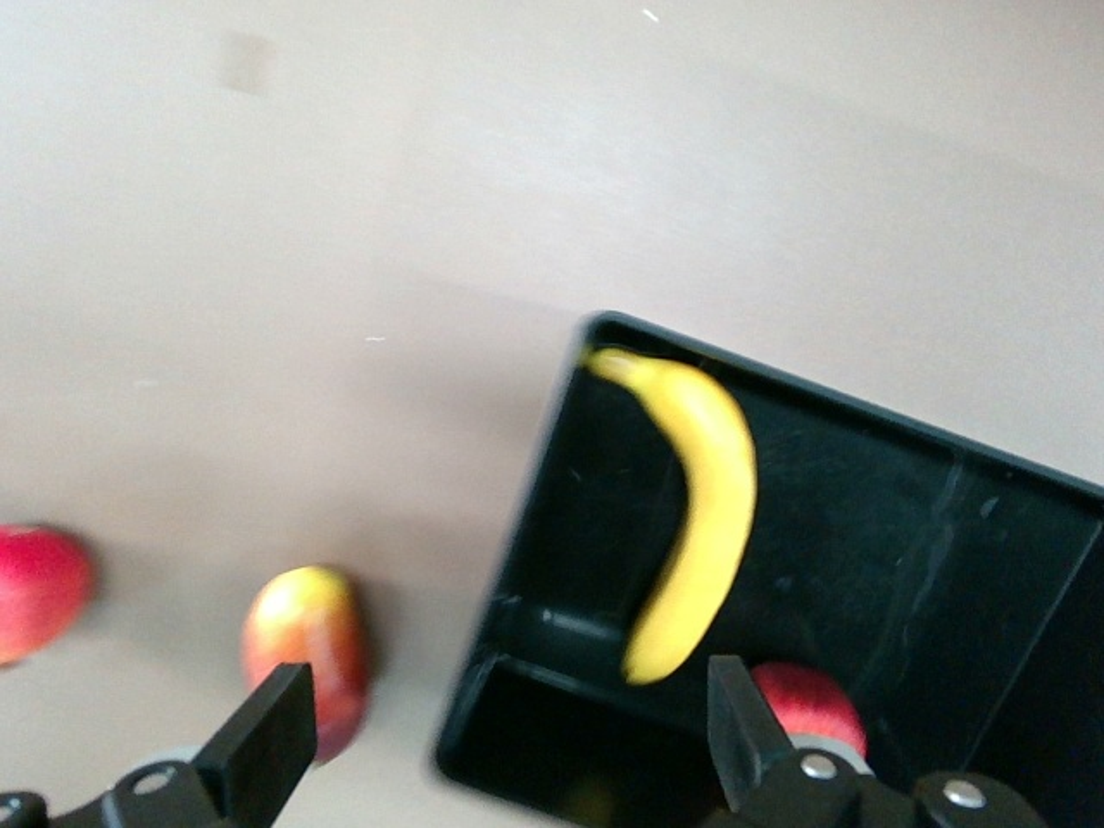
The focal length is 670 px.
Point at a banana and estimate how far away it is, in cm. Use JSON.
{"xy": [702, 423], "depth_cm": 34.6}
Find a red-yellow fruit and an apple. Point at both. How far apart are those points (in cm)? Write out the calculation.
Red-yellow fruit: pixel (304, 616), depth ≈ 38.0 cm
Apple: pixel (43, 564), depth ≈ 39.3 cm
Offset across the image ≈ 16.3 cm
Depth offset = 39.3 - 38.0 = 1.3 cm
Straight-line distance = √(offset across the image² + depth offset²) = √(16.3² + 1.3²) = 16.4 cm
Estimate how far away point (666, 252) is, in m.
0.36
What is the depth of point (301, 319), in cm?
38.6
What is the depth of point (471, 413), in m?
0.39
